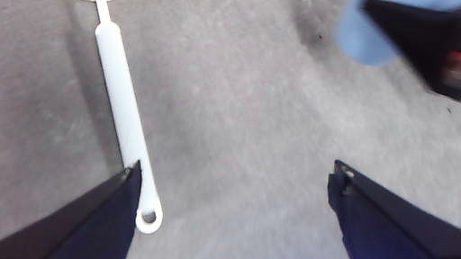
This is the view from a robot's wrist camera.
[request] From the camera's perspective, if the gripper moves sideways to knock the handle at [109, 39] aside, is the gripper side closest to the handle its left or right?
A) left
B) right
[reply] A)
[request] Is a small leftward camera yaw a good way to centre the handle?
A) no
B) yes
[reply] B)
